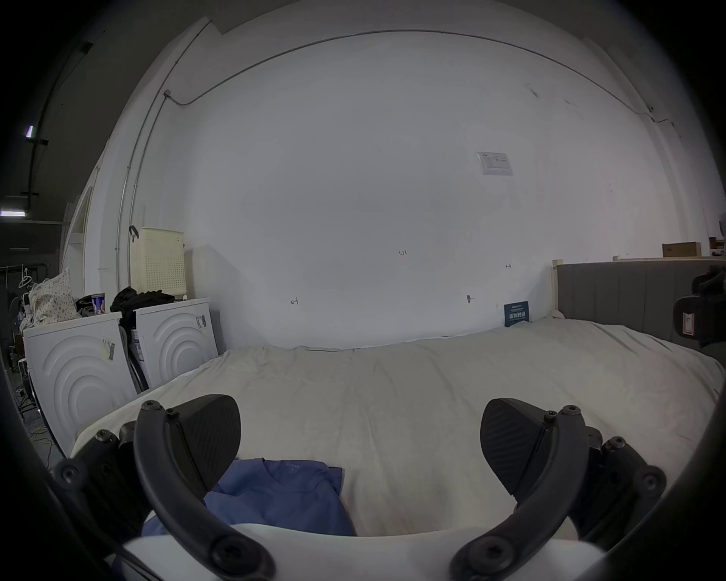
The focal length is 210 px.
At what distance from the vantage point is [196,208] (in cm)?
128.5

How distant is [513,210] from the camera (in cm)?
102.8

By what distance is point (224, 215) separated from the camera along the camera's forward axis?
1253mm

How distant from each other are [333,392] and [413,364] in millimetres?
323

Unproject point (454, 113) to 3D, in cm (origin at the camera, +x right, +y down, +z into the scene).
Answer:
(60.0, -117.2, 101.1)

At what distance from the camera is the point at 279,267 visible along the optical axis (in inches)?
48.18

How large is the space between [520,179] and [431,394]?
1.35 m

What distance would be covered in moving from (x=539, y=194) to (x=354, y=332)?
58.04 inches

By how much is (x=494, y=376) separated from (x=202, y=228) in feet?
6.31

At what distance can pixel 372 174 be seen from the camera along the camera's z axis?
1118mm

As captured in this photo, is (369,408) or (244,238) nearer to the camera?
(369,408)

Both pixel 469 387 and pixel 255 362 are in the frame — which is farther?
pixel 255 362

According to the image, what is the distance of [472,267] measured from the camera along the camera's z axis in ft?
3.57

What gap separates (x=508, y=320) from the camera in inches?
42.02

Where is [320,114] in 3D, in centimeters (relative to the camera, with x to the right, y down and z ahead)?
(-29.1, -119.2, 111.4)

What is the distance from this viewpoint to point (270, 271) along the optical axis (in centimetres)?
123.4

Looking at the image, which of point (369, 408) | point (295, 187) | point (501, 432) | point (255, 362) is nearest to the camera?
point (501, 432)

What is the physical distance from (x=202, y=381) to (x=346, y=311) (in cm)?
80.7

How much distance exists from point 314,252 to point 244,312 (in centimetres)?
63.0

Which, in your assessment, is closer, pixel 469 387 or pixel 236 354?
pixel 469 387

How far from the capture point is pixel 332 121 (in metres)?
1.11

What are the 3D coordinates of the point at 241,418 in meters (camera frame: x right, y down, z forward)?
(-0.331, 0.345, 0.461)

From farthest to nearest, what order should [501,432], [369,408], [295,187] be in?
[295,187] → [369,408] → [501,432]
